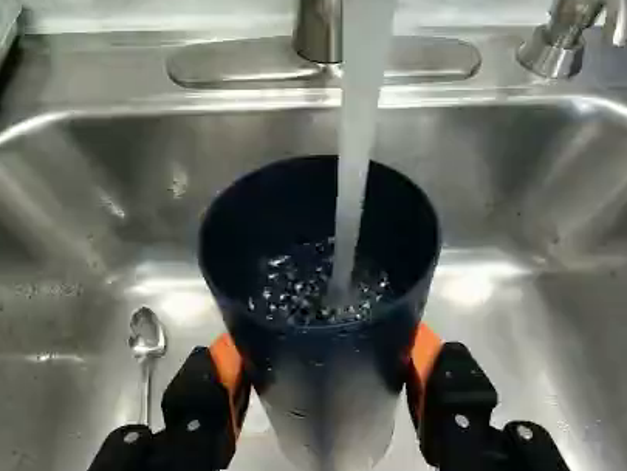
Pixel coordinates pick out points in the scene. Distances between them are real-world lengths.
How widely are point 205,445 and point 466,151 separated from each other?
1.033 feet

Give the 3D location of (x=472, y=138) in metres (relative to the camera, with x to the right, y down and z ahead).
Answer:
(0.140, -0.084, 0.326)

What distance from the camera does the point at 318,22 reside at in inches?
10.94

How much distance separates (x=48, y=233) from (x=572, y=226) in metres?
0.48

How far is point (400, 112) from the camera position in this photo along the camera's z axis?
30.7cm

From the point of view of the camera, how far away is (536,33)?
12.59 inches

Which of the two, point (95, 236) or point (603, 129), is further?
point (95, 236)

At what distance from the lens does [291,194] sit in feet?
0.53

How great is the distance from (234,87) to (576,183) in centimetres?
31.7

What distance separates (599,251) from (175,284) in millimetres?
437

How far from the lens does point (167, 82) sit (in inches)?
12.48

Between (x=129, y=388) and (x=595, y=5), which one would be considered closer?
(x=595, y=5)

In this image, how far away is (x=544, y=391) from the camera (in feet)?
1.18

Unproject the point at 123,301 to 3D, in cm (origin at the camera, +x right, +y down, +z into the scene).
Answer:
(-20.6, 7.2, 40.1)

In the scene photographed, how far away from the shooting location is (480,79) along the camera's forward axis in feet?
1.03

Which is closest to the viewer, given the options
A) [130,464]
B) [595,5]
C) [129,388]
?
[130,464]

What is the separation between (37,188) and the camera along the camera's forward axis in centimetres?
30.0

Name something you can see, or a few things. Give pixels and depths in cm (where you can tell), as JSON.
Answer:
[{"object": "dark cup", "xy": [318, 358]}, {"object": "metal sink", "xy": [559, 433]}, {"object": "small metal spout", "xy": [572, 22], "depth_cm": 29.2}, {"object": "spoon", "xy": [146, 340], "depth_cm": 38.4}]
